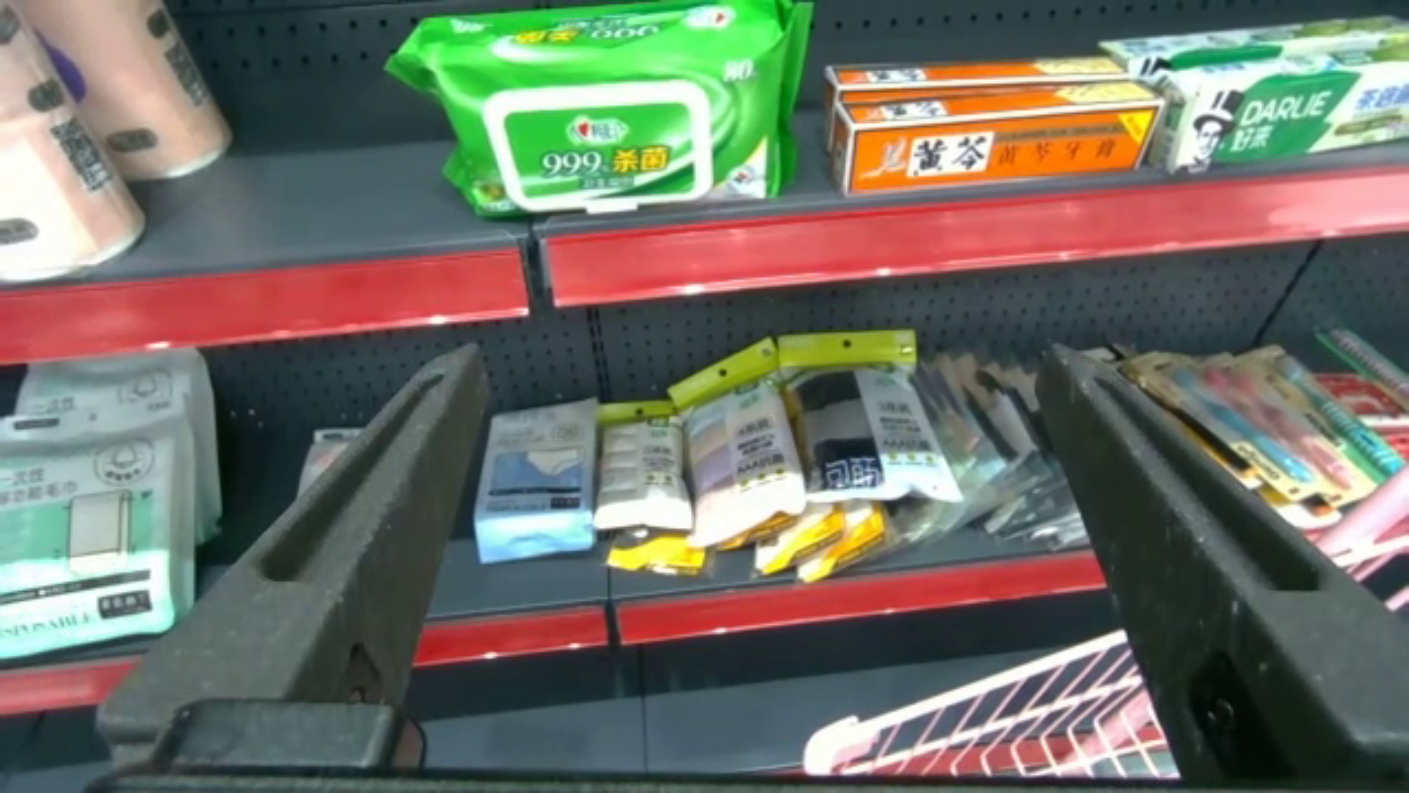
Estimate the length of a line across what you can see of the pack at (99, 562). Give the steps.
Actual span ≈ 21.5 cm
Opposite edges: (99, 424), (99, 639)
Apparent span = 639 − 424 = 215 px
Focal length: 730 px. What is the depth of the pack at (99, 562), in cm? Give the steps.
Distance = focal length × actual span / apparent span = 730 × 21.5 / 215 = 73.0 cm
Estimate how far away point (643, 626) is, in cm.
72.7
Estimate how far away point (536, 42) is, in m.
0.371
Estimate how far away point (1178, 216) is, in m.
0.468
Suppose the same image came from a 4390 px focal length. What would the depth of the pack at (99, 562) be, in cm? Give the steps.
Distance = focal length × actual span / apparent span = 4390 × 21.5 / 215 = 439.0 cm
